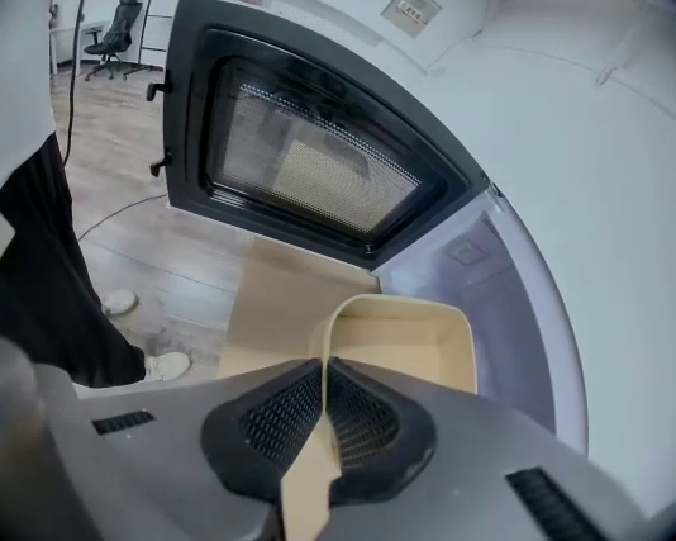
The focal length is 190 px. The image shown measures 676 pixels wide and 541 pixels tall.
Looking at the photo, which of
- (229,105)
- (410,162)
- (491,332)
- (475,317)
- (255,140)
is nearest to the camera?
(229,105)

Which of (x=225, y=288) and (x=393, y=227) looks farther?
(x=225, y=288)

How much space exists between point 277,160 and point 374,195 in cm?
11.5

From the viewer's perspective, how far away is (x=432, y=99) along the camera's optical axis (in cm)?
11.4

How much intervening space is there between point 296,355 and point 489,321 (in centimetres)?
39.1

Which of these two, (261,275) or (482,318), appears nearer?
(261,275)

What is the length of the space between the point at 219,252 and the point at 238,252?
0.339ft

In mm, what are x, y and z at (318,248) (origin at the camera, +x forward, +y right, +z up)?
(279, -29, 32)

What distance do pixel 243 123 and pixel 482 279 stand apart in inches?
19.31

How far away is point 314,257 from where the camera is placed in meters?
0.308

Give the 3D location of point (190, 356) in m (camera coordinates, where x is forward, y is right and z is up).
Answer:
(0.662, -0.634, -0.384)

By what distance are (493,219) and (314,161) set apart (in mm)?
210

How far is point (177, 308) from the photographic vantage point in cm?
69.7

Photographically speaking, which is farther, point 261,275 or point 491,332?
point 491,332

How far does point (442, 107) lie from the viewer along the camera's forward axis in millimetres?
120

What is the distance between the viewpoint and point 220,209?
0.204m

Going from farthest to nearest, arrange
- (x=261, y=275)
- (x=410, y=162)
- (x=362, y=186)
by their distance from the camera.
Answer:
(x=261, y=275), (x=362, y=186), (x=410, y=162)

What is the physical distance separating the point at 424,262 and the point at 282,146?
286mm

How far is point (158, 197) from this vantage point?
801 millimetres

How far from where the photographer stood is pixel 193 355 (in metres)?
0.668

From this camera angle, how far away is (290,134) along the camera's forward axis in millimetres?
147

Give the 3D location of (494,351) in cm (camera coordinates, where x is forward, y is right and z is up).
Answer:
(31.3, 31.5, -16.4)

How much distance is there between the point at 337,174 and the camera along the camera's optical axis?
0.188m
